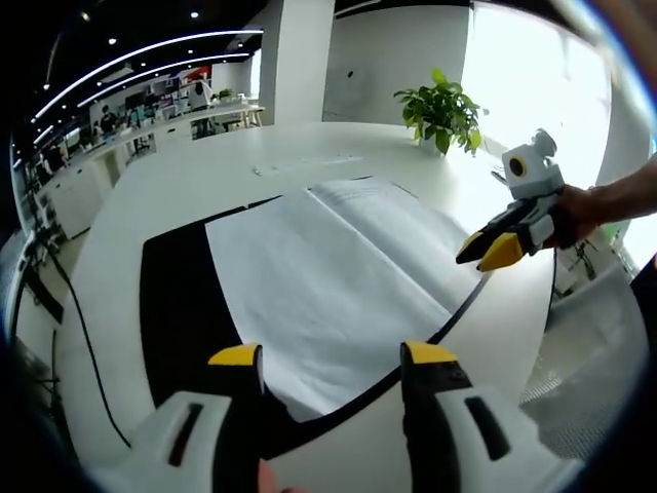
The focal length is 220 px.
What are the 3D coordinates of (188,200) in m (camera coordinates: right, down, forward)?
(-0.269, -0.086, 0.337)

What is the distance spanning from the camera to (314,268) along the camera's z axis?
0.778ft

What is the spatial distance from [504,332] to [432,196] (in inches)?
12.70

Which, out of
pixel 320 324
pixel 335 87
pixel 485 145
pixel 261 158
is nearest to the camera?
pixel 320 324

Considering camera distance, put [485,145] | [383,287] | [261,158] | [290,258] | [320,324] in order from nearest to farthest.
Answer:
[320,324] < [383,287] < [290,258] < [261,158] < [485,145]

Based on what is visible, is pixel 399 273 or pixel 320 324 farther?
pixel 399 273

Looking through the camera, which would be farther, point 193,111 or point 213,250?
point 193,111

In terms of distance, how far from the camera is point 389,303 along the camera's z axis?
20.7 centimetres

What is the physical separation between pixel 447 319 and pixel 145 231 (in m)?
0.448

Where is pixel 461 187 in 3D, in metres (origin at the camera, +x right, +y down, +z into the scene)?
(0.363, -0.165, 0.510)

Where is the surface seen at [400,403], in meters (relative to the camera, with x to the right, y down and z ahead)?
(0.057, 0.128, 0.136)

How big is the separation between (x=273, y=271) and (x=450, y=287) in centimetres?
20.3

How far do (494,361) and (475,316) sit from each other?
2.38 inches

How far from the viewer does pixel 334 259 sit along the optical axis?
0.249 metres

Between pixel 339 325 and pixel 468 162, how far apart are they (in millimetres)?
998

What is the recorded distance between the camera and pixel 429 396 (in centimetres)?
5.6

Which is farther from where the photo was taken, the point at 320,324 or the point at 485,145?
the point at 485,145

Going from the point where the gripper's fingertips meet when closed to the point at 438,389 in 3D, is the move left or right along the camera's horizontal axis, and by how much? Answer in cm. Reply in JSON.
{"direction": "right", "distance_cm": 3.5}

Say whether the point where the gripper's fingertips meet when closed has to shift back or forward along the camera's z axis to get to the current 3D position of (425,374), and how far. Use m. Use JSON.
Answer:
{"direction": "back", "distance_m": 0.045}

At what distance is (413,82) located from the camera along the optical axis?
6.438 feet

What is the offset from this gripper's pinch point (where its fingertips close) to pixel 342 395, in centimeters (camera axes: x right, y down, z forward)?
(0.5, 5.7, 2.3)

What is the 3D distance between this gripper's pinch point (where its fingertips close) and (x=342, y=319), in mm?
77

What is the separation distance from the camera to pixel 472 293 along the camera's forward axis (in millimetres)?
228

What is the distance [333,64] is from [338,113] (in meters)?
0.926

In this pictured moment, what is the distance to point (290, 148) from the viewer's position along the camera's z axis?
0.593 meters

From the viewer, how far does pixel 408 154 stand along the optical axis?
26.75 inches

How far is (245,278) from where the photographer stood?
0.219m
